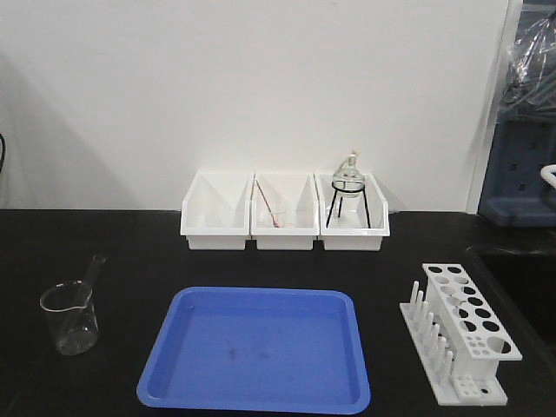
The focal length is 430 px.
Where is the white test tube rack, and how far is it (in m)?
(461, 339), 0.620 m
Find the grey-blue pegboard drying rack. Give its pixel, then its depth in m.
(514, 192), 1.128 m
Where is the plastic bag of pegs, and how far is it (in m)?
(531, 62), 0.948 m
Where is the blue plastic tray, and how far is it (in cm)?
(227, 346), 72.5 cm
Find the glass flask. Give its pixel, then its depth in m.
(349, 179), 1.018 m
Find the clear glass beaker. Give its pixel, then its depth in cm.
(75, 325), 72.9 cm
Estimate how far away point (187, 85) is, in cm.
105.3
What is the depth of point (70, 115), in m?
1.090
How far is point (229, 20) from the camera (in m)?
0.990
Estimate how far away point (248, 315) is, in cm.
79.5
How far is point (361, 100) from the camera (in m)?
1.058
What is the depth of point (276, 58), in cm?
101.9
